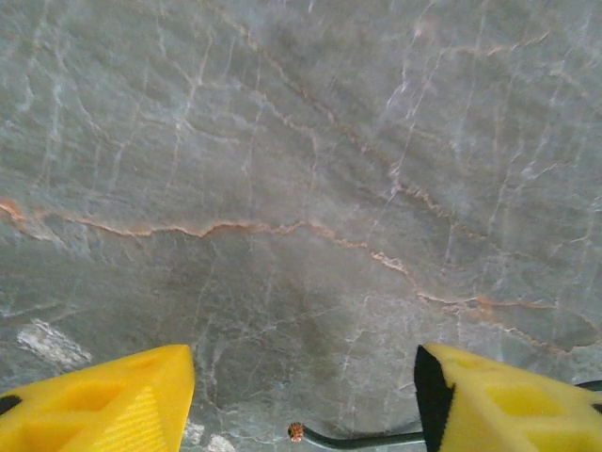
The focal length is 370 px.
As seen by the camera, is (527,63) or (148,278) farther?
(527,63)

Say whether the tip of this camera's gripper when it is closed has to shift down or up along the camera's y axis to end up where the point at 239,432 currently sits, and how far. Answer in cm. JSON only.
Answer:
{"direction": "down", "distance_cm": 3.1}

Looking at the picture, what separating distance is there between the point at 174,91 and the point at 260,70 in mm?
29

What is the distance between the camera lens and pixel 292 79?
0.12 meters

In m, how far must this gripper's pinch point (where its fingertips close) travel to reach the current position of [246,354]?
0.03

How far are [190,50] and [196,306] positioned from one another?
0.08m

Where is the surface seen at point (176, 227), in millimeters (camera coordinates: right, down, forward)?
(-37, 0, 115)

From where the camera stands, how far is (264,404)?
0.395 feet

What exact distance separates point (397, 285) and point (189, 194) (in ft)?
0.26

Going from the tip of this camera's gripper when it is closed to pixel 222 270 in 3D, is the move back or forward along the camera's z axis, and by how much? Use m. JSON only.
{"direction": "forward", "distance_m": 0.024}

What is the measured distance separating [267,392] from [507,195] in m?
0.12

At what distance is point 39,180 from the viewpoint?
4.21 inches

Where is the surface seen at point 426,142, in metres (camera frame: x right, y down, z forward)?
(0.048, -0.031, 0.135)

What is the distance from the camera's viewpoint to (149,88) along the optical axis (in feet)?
0.37

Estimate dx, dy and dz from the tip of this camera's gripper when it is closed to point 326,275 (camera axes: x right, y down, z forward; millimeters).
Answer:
(9, -18, 32)

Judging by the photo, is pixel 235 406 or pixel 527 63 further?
pixel 527 63

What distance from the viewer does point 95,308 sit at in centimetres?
11.0

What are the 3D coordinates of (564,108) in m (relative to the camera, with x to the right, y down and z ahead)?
(0.110, -0.048, 0.150)

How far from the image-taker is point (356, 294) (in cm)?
12.8

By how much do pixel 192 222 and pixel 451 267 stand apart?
0.307 ft

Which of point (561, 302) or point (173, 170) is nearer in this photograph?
point (173, 170)

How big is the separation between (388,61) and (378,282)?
3.12 inches

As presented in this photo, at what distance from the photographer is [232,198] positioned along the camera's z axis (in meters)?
0.12

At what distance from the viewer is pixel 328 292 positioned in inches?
4.95

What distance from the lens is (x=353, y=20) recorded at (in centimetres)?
13.0
